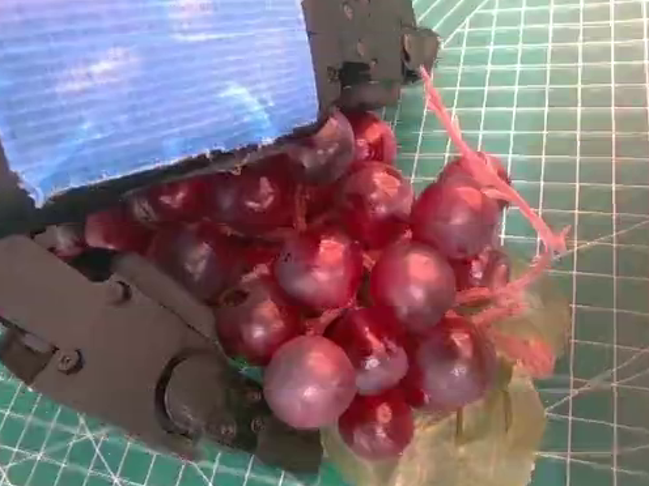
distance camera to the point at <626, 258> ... 13.5 cm
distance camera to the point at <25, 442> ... 15.1 cm
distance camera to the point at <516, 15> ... 19.3 cm
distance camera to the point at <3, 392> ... 16.3 cm
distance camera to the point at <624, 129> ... 15.6 cm
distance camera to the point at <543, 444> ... 11.7 cm
